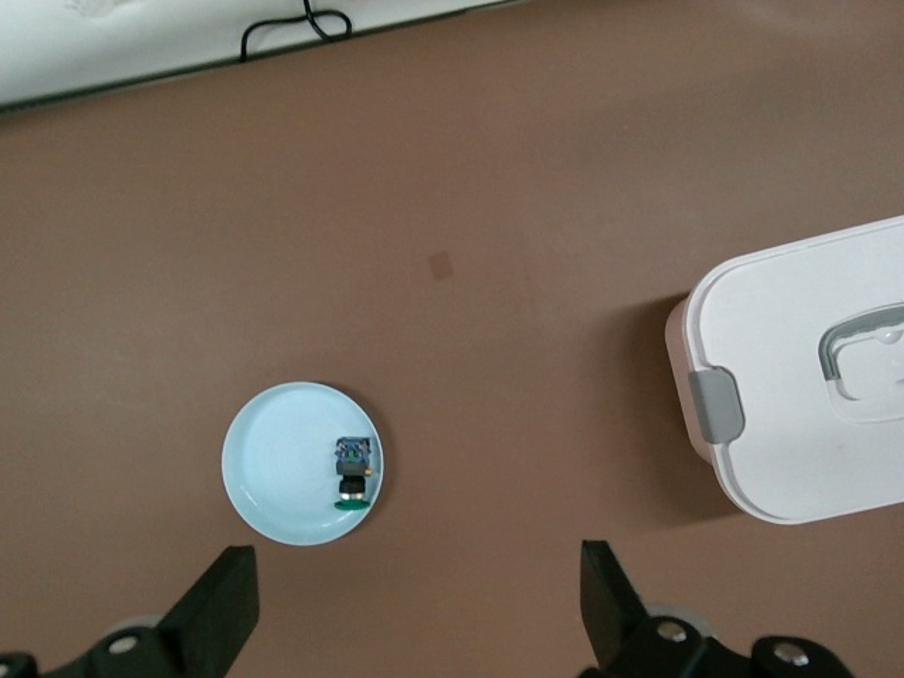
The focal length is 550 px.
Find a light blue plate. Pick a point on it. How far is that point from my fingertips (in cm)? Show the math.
Where the fingertips would meet: at (422, 552), depth ≈ 16.4 cm
Light blue plate: at (280, 479), depth ≈ 63.6 cm
Ahead = object depth - fingertip depth = 63.6 - 16.4 = 47.2 cm
Right of the fingertips ≈ -19.5 cm
Down from the fingertips ≈ 9.4 cm
Straight-line distance = sqrt(ahead^2 + right^2 + down^2) = sqrt(47.2^2 + (-19.5)^2 + 9.4^2) = 51.9 cm
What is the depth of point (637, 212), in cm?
62.6
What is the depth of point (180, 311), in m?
0.644
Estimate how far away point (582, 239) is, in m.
0.628
